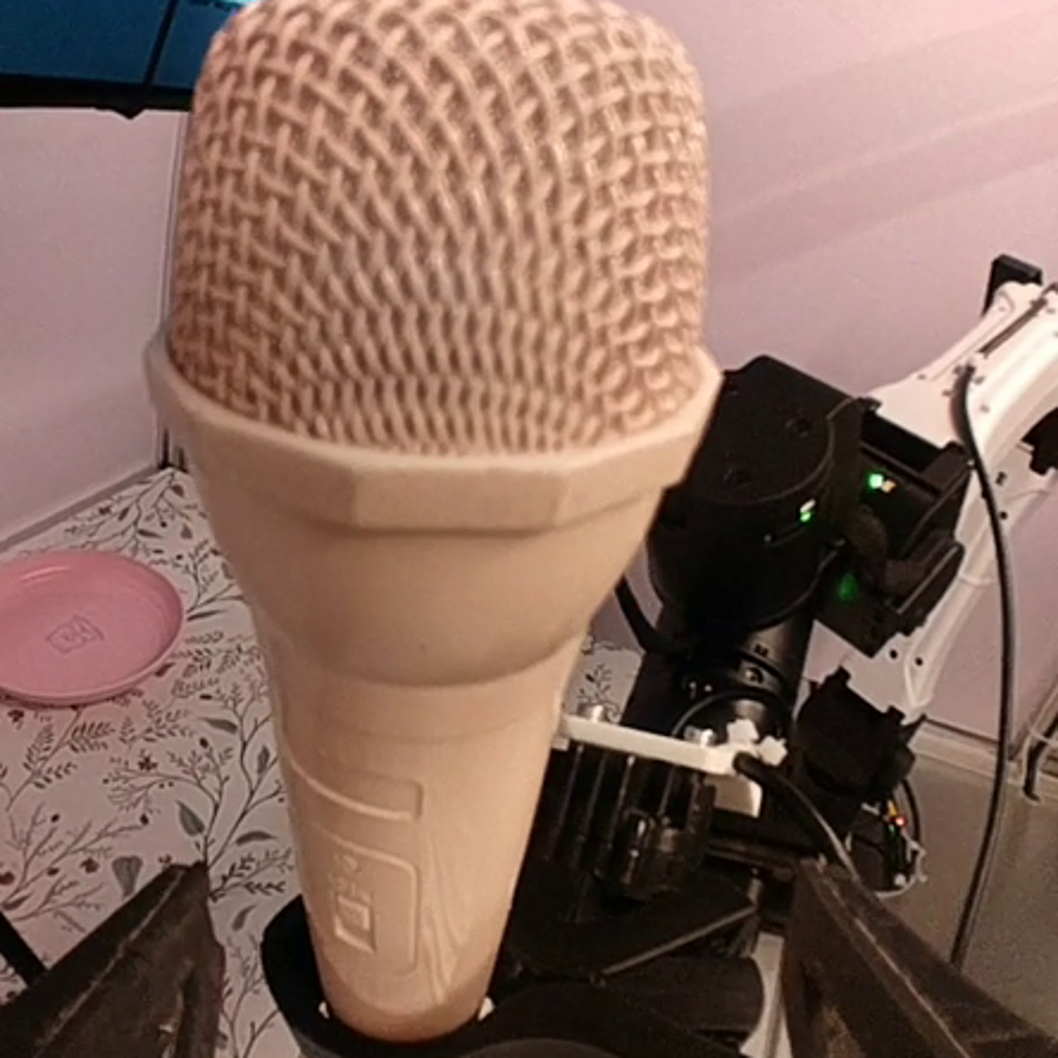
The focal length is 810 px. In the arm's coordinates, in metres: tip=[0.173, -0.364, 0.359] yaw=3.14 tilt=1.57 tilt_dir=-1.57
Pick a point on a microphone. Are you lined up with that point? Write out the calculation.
Microphone: pixel (434, 375)
Going straight down, the gripper lands at: (500, 913)
Gap right in the image ≈ -0.019 m
Gap up in the image ≈ -0.016 m (measured parallel to the ground, though from here the point appears above the landing spot)
Image right, in the arm's axes = (cos(yaw), sin(yaw)) = (cos(3.14), sin(3.14)) = (-1.000, 0.002)
Image up, in the arm's axes = (-sin(yaw), cos(yaw)) = (-0.002, -1.000)
Move = gap right · image right + gap up · image up = -0.019 · (-1.000, 0.002) + (-0.016) · (-0.002, -1.000) = (0.019, 0.016) m
New position = tip + move = (0.173, -0.364) + (0.019, 0.016) = (0.192, -0.348) m
Distance to move = √(0.019² + 0.016²) = 0.025 m
Lined up (within 0.02 m)? 0.025 ≥ 0.02, so no
